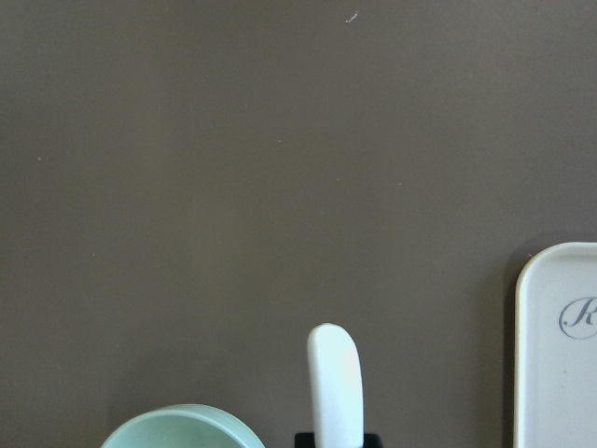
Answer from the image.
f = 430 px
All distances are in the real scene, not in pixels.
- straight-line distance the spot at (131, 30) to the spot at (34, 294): 0.233 m
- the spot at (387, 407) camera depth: 0.304 m
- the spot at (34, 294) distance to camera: 0.362 m
